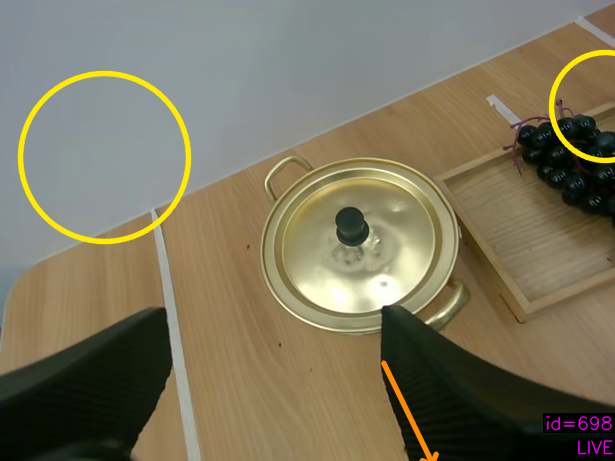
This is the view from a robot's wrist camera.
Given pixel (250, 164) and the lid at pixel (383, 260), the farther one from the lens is pixel (250, 164).
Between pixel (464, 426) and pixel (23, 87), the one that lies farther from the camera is pixel (23, 87).
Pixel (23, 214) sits 430 millimetres from the camera.
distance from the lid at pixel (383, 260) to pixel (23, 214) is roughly 416 millimetres
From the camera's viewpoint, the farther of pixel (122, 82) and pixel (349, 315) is pixel (122, 82).
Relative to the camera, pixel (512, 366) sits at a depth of 310 millimetres.
